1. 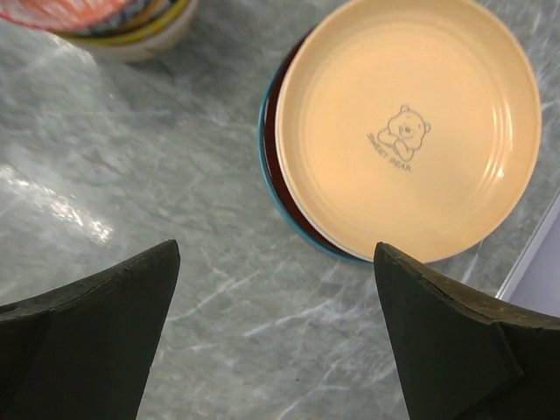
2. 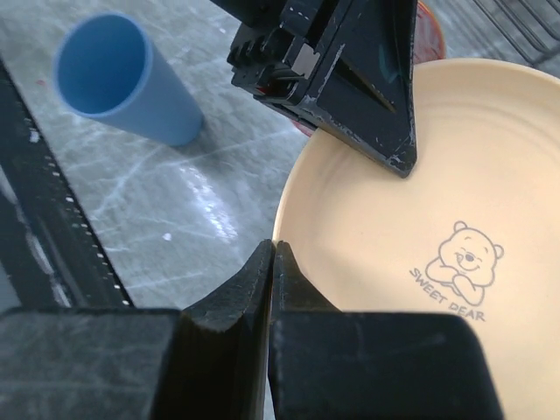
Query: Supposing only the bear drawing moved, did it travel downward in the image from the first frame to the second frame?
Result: yes
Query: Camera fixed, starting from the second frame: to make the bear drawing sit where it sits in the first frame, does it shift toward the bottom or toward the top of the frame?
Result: toward the top
